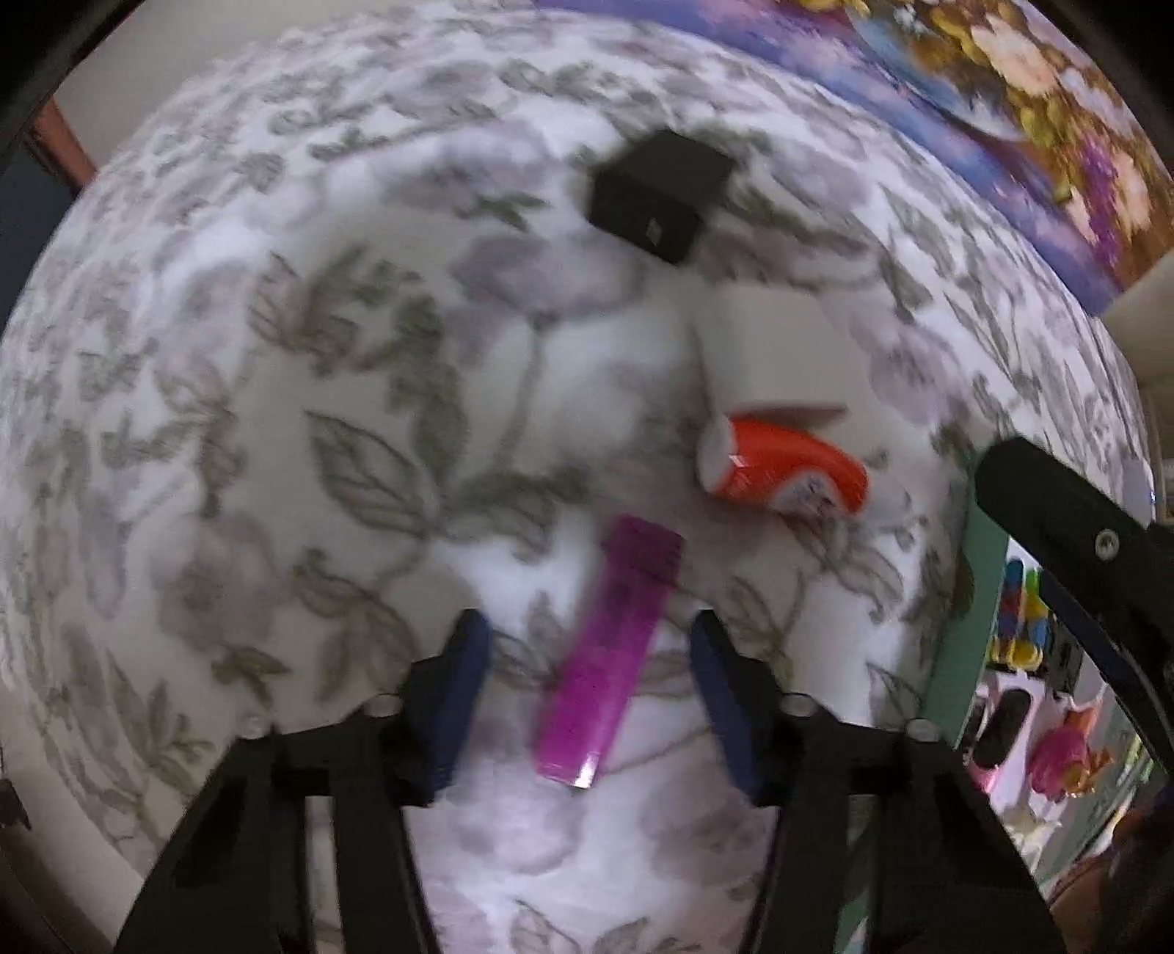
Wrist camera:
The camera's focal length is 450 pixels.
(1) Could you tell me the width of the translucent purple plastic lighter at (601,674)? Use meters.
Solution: I'd estimate 0.019m.
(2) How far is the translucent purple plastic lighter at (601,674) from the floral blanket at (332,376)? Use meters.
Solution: I get 0.129m.
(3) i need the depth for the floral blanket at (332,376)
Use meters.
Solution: It's 0.132m away.
